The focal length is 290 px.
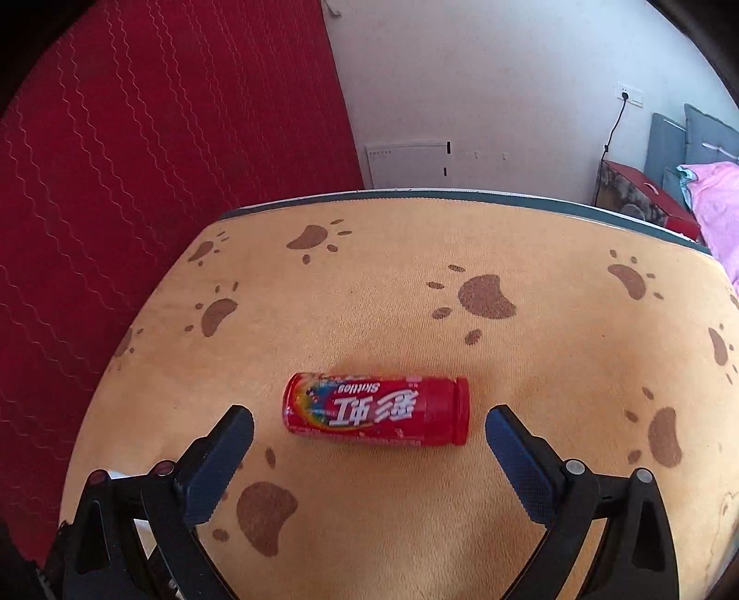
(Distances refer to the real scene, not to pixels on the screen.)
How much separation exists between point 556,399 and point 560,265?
0.118 metres

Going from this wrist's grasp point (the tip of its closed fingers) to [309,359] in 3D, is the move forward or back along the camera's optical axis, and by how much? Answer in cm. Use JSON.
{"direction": "forward", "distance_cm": 5.3}

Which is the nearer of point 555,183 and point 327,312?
point 327,312

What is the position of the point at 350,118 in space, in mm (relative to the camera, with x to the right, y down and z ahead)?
(-101, -985, 1091)

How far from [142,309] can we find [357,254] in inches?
11.23

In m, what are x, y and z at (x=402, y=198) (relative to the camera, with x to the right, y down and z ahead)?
(0.033, -0.137, 0.286)

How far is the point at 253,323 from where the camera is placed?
0.701 ft

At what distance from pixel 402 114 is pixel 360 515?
55.39 inches

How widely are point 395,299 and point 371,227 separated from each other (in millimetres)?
99

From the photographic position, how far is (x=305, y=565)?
0.105 m

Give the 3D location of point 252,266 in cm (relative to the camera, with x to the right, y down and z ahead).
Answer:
(-11.9, -6.0, 26.4)

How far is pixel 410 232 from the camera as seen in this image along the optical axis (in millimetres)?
244

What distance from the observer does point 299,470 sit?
0.456 feet

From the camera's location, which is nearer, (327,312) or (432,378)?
(432,378)

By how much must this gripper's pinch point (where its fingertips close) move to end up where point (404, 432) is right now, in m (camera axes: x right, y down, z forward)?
(0.014, 0.011, -0.008)

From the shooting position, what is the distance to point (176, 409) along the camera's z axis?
17.7 cm

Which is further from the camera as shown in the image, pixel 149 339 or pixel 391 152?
pixel 391 152

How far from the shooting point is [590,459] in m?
0.108

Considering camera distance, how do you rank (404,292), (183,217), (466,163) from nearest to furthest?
(404,292) → (183,217) → (466,163)

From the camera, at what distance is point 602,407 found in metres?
0.122

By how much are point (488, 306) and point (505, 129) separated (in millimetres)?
1283

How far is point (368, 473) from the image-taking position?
0.435 ft

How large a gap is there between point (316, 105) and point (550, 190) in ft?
3.728

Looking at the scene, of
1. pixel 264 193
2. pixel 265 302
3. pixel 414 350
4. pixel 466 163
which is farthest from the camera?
pixel 466 163

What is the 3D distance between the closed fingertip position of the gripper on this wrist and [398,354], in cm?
5.0

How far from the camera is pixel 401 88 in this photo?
3.055 ft

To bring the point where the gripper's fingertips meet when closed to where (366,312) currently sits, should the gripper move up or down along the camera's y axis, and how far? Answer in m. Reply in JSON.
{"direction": "up", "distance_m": 0.046}
